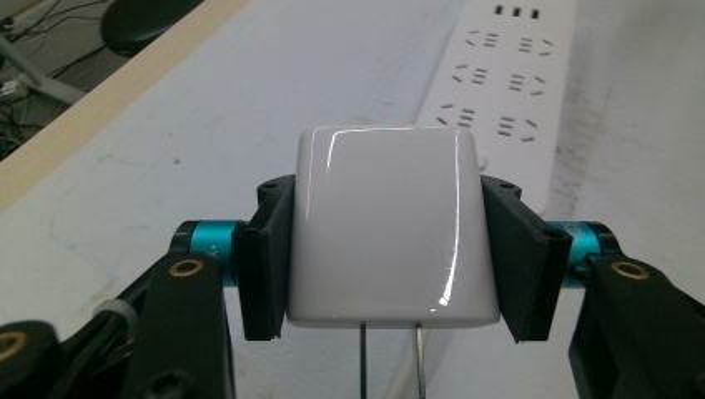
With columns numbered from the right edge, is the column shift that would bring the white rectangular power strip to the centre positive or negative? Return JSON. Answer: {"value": "positive"}
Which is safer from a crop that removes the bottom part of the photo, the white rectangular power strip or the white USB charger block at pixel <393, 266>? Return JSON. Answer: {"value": "the white rectangular power strip"}
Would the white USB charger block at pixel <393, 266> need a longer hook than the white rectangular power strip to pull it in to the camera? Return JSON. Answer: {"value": "no"}
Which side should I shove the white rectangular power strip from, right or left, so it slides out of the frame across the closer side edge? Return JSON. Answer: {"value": "left"}
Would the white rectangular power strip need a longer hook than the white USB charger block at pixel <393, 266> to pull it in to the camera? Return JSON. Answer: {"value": "yes"}
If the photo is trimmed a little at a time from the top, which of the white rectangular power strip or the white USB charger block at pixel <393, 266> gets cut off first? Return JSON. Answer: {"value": "the white rectangular power strip"}
